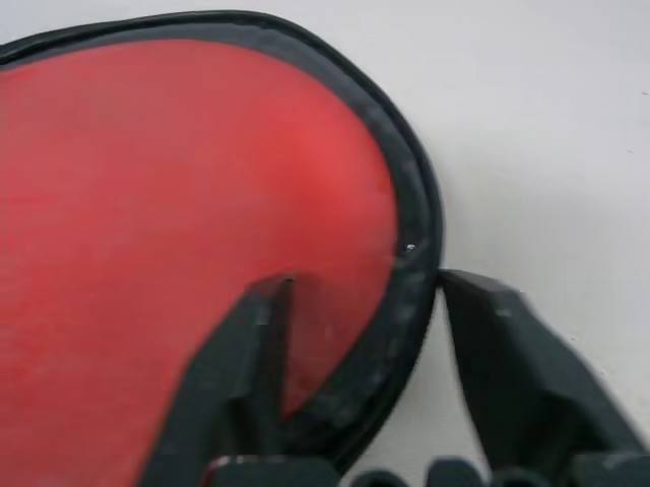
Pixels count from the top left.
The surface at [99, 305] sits 8.6cm from the camera.
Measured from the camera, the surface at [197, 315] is 8.7cm away.
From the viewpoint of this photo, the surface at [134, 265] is 9.1cm away.
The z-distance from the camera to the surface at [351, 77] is 12.9cm.
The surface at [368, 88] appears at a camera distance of 12.7cm.
